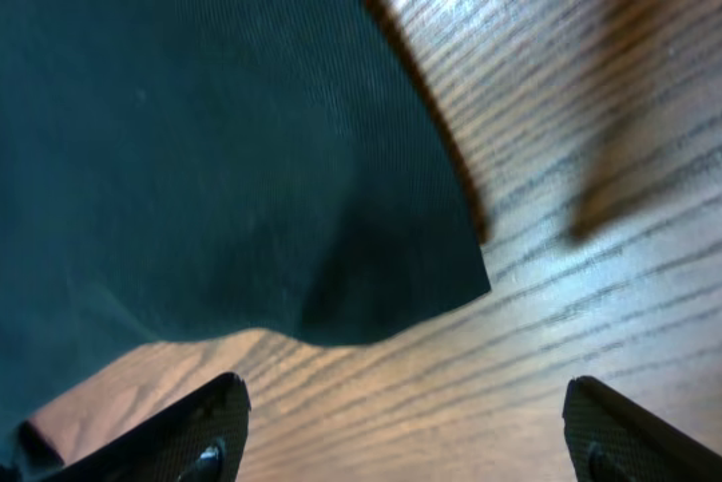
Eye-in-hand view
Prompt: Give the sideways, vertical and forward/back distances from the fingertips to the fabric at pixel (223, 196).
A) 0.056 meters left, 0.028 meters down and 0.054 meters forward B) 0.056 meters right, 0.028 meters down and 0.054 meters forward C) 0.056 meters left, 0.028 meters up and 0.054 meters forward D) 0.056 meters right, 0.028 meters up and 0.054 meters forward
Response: C

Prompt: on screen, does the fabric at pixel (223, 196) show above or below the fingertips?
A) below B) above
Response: B

